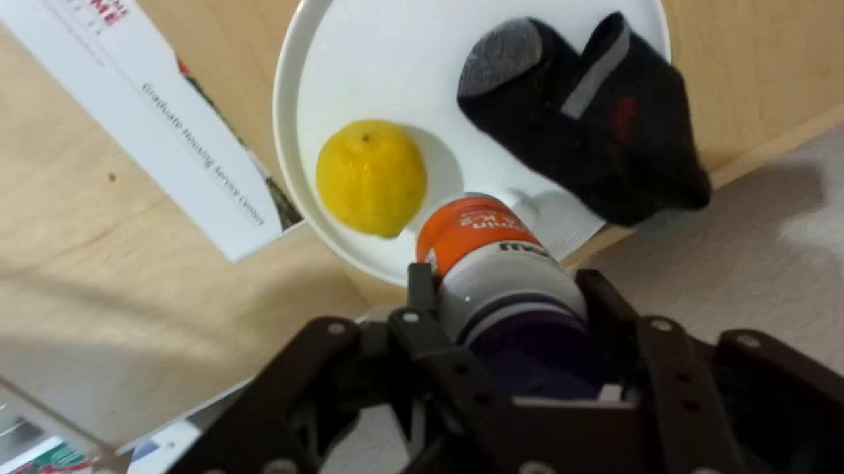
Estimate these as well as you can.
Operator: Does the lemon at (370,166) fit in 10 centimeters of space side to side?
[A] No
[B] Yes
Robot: [B] Yes
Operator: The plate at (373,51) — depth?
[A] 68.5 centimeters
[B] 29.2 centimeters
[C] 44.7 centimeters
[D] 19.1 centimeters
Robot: [B] 29.2 centimeters
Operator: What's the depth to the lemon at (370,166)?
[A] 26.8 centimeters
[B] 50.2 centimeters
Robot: [A] 26.8 centimeters
